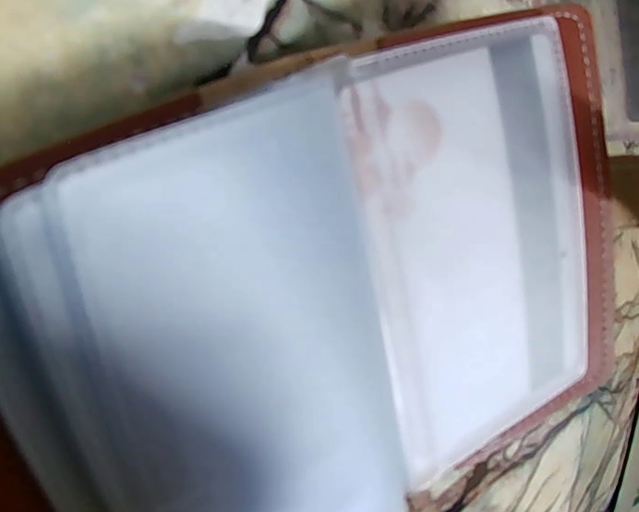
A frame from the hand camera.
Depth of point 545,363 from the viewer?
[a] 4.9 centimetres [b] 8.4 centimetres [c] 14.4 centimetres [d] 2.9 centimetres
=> c
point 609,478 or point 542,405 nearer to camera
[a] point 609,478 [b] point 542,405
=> b
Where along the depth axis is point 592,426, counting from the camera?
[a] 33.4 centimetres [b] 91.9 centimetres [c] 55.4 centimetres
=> a
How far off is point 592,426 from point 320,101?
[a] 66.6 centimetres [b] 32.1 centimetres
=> b
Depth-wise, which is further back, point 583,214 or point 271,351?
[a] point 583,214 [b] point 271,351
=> a
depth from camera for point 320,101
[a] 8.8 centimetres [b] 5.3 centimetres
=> a
